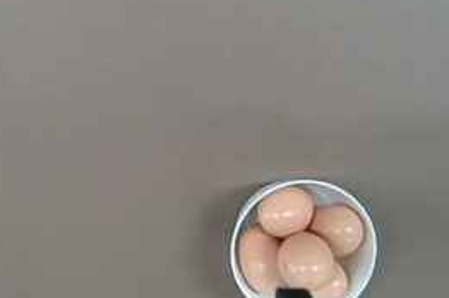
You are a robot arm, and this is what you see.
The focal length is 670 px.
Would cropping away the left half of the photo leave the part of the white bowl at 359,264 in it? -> Yes.
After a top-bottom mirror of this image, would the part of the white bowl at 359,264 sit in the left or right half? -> Right.
